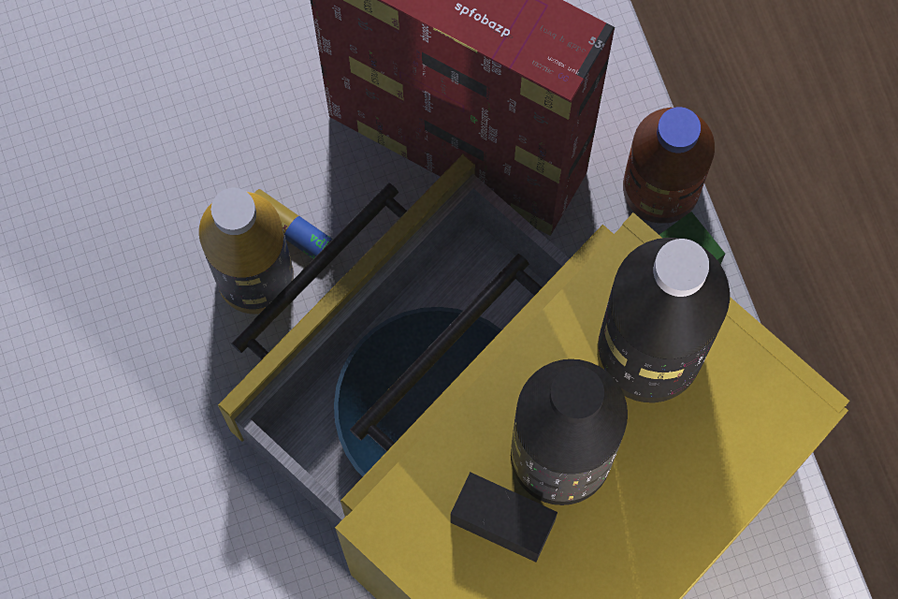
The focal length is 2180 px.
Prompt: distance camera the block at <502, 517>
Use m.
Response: 1.35

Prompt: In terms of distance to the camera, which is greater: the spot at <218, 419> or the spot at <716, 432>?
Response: spot at <218, 419>

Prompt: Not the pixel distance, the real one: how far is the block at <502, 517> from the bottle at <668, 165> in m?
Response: 0.34

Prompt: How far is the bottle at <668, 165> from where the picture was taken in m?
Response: 1.56

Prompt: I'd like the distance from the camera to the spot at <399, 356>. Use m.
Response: 1.61

